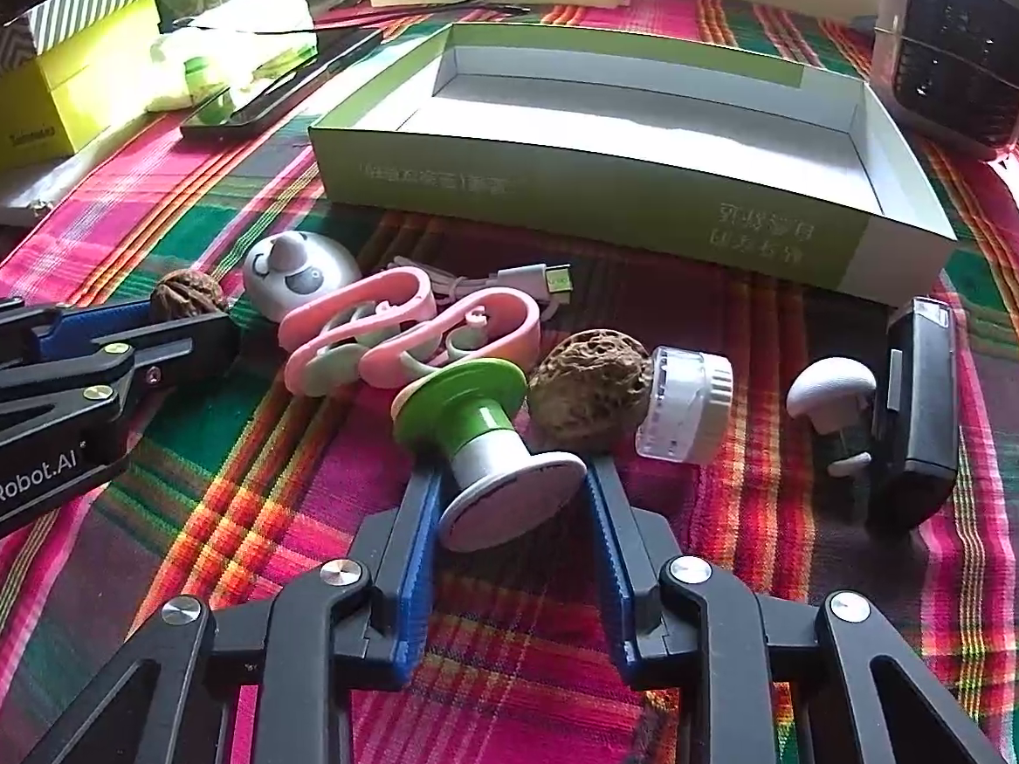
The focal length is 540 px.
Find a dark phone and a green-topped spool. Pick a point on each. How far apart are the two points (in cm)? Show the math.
Dark phone: pixel (354, 42), depth ≈ 34.5 cm
Green-topped spool: pixel (460, 412), depth ≈ 11.4 cm
Gap across the image ≈ 25.5 cm
Depth gap = 34.5 - 11.4 = 23.1 cm
Total distance = √(gap across the image² + depth gap²) = √(25.5² + 23.1²) = 34.4 cm
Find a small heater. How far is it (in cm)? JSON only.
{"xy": [926, 85], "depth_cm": 23.1}
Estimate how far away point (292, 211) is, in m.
0.217
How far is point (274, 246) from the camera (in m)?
0.160
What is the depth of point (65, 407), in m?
0.080
